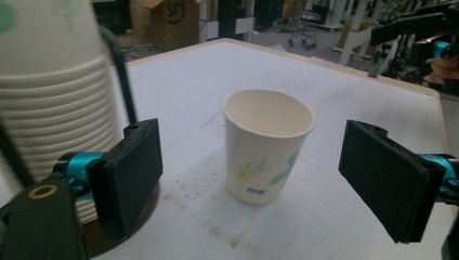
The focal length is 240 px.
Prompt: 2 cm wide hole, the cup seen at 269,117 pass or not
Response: no

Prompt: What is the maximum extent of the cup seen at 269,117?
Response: Best guess, 10.0 cm.

